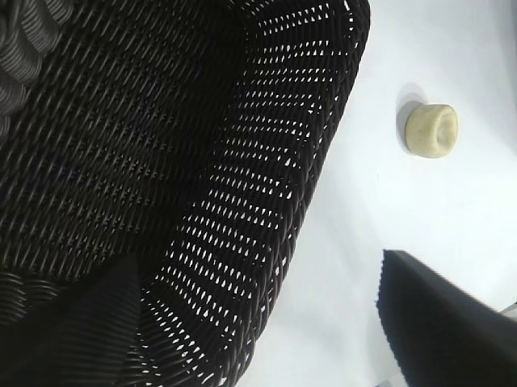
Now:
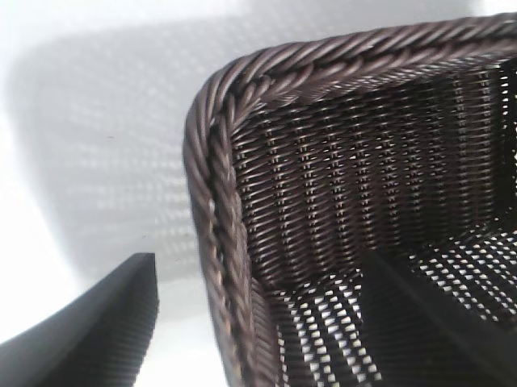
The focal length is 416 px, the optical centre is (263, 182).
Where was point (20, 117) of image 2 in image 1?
out of view
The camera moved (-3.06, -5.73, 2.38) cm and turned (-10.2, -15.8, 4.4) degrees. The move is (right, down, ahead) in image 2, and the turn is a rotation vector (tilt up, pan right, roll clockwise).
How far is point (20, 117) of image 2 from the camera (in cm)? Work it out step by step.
Same point in image 1: out of view, so can't triangulate
Depth ≈ 23.3 cm
